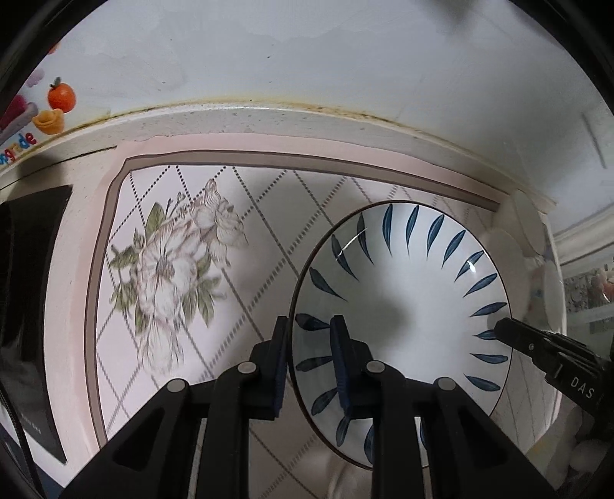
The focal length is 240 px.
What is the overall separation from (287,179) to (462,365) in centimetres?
25.9

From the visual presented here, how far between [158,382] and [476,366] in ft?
0.990

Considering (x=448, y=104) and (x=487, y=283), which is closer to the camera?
(x=487, y=283)

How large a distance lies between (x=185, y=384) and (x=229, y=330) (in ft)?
0.495

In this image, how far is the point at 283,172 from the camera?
257 mm

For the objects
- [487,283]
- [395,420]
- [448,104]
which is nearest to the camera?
[395,420]

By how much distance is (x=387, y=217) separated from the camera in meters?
0.160

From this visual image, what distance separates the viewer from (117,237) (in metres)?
0.211

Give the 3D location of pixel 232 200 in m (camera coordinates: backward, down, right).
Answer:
(-0.242, -0.067, -0.082)

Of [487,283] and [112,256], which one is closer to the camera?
[487,283]

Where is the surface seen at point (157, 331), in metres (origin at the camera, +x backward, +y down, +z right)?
(-0.199, 0.071, -0.155)

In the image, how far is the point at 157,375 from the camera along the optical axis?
0.186 metres

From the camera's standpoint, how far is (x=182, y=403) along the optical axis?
58 millimetres

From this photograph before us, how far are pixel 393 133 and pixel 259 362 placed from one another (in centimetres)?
31.8

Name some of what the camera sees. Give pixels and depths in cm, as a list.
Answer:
- patterned mat [184,269]: 21.9 cm
- blue-leaf plate [403,307]: 17.5 cm

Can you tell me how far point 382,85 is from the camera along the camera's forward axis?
0.227 metres

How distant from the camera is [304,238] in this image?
0.244m

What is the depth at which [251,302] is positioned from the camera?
0.222 m
